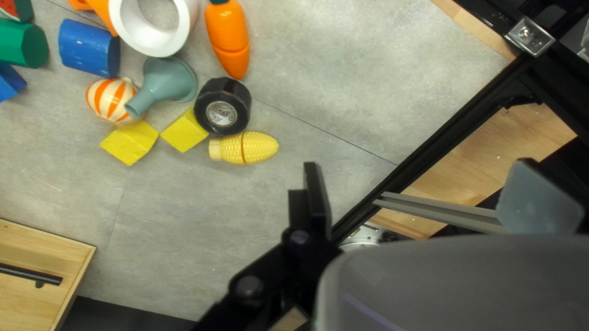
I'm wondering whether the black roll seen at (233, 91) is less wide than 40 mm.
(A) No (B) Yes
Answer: A
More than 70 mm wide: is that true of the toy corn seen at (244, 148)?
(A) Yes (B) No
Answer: B
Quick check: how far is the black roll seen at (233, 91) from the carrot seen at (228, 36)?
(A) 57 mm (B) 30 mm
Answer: A
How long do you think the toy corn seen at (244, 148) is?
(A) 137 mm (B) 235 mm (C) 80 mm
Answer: C
